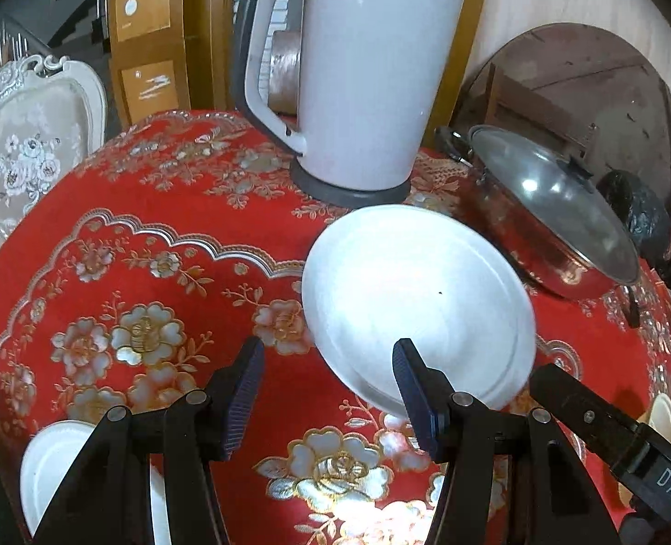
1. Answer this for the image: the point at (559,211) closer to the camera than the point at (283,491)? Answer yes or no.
No.
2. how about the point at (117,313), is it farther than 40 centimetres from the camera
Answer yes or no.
No.
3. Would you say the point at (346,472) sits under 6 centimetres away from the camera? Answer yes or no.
No.
